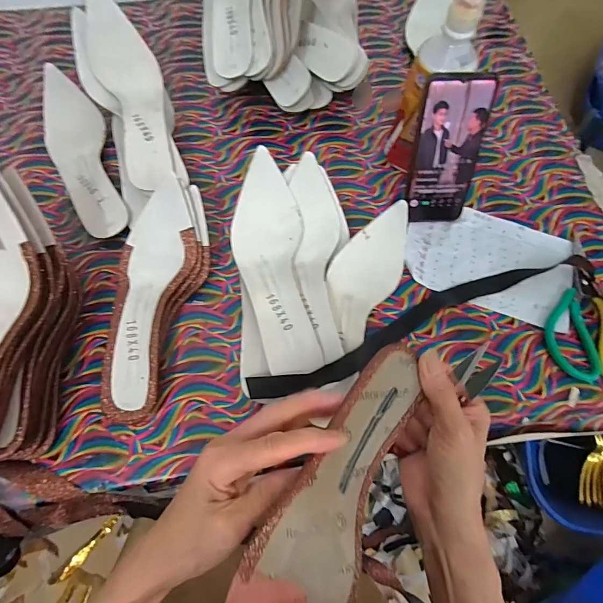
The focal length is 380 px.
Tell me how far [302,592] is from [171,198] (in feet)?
1.22

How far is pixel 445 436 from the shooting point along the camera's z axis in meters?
0.28

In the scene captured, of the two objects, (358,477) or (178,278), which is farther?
(178,278)

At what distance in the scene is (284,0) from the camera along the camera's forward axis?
19.29 inches

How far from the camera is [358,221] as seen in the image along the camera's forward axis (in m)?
0.50

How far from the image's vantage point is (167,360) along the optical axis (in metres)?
0.41

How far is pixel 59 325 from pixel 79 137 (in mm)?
277

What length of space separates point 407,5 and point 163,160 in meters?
0.54

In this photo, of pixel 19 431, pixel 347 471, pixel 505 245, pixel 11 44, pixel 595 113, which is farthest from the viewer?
pixel 595 113

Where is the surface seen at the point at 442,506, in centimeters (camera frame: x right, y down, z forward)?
(10.1, 14.8, 27.2)

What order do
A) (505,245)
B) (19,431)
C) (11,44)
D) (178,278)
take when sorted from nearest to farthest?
1. (19,431)
2. (178,278)
3. (505,245)
4. (11,44)

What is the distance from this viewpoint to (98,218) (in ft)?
1.51

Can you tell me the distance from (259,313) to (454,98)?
30.6 centimetres

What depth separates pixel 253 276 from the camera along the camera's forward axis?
0.40 metres

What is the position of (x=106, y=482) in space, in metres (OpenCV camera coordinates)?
(-0.188, 0.174, 0.365)

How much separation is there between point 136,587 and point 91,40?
585 millimetres

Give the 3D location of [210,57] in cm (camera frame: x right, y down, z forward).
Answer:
(-12.1, -32.7, 50.5)

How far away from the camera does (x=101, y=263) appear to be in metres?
0.47

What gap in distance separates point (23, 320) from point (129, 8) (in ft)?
1.98

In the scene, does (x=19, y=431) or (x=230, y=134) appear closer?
(x=19, y=431)

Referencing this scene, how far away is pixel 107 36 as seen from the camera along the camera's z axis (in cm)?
47.5

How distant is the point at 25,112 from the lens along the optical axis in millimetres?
554

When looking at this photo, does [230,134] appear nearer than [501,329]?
No
